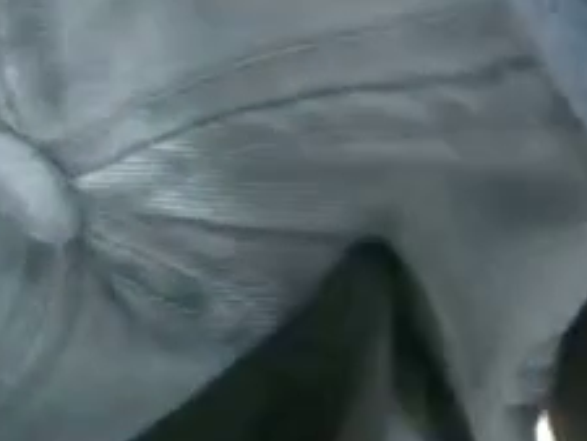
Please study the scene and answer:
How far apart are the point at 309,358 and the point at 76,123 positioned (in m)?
0.060

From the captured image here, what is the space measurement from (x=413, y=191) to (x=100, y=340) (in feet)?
0.175

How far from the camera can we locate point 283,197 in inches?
4.44

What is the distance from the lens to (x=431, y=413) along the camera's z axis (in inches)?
4.42

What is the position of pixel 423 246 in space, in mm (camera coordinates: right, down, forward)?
(17, 3, 107)

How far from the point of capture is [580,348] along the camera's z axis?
0.085 m

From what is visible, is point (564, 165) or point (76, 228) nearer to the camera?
point (564, 165)

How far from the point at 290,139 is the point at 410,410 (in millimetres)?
39

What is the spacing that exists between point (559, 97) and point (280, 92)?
0.115 feet

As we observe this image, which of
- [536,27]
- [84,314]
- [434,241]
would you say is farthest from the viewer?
[84,314]

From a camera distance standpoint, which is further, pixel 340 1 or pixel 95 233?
pixel 95 233

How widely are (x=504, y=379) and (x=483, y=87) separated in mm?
36

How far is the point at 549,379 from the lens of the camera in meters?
0.095

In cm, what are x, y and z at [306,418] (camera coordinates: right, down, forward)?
(0.1, 1.5, 6.5)

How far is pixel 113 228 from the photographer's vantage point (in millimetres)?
122

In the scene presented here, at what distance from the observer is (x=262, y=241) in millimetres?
115

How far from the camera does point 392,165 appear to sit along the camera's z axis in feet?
0.352

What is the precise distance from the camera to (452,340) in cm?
10.7

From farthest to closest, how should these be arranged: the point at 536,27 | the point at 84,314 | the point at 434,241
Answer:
the point at 84,314 > the point at 434,241 > the point at 536,27

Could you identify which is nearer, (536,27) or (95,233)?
(536,27)

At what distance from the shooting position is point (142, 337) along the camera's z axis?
5.01 inches

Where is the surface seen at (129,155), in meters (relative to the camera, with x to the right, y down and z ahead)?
(-0.022, -0.009, 0.118)
